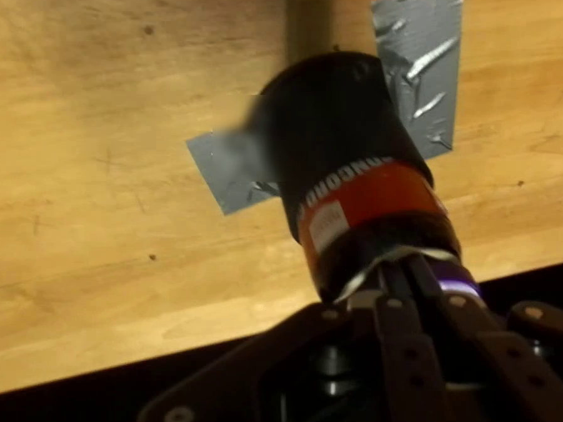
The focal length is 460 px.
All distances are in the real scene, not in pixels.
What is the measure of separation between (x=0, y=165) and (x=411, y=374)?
0.258 metres

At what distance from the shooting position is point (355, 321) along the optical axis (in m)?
0.123

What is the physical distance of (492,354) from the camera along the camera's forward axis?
0.095 metres

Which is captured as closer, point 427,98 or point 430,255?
point 430,255

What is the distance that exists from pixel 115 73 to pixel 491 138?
0.818 ft

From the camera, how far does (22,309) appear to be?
361 mm

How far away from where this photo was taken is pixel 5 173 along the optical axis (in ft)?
0.884

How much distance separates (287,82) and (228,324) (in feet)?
0.872

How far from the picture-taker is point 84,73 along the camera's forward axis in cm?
23.4

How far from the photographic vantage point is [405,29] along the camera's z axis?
9.65 inches

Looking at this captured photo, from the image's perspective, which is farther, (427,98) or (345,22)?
(427,98)

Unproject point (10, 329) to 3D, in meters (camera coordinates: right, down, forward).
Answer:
(-0.212, 0.093, 0.377)

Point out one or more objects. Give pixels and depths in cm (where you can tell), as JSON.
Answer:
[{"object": "jar", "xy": [371, 190], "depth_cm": 19.7}, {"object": "band", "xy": [403, 250]}]

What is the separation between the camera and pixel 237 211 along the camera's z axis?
32.8 centimetres

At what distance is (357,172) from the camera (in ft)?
0.669

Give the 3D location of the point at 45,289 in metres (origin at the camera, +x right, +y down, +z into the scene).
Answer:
(-0.172, 0.058, 0.351)

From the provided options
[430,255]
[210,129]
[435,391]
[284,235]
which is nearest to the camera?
[435,391]

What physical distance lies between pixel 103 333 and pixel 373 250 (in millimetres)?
310
